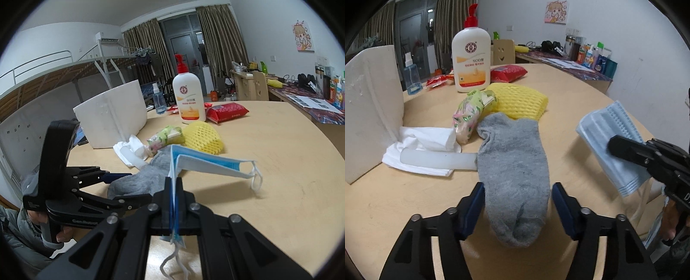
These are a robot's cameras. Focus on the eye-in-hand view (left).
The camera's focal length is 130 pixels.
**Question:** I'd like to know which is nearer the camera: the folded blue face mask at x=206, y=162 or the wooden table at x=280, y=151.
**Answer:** folded blue face mask

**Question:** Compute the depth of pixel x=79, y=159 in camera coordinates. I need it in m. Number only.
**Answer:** 0.365

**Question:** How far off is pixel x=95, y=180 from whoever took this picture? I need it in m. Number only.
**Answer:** 0.183

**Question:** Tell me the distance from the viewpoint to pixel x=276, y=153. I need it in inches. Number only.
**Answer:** 7.7

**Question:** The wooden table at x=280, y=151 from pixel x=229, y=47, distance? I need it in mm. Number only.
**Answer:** 3609

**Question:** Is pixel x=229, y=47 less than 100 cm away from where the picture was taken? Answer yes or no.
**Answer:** No

